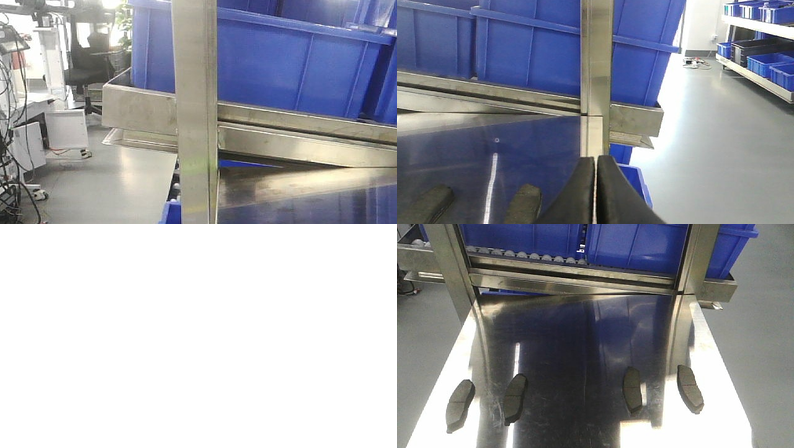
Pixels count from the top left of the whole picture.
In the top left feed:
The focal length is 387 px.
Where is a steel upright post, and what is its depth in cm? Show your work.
Location: (195, 112)
Edge pixels: (177, 129), (216, 129)
Span in the image = 216 - 177 = 39 px
Real span ~ 6.2 cm
Distance = focal length * real span / span in the image = 387 * 6.2 / 39 = 61.5 cm
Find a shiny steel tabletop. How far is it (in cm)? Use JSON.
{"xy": [336, 222], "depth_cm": 47.9}
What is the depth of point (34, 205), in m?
1.978
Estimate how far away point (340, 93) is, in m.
0.740
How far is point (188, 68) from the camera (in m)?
0.577
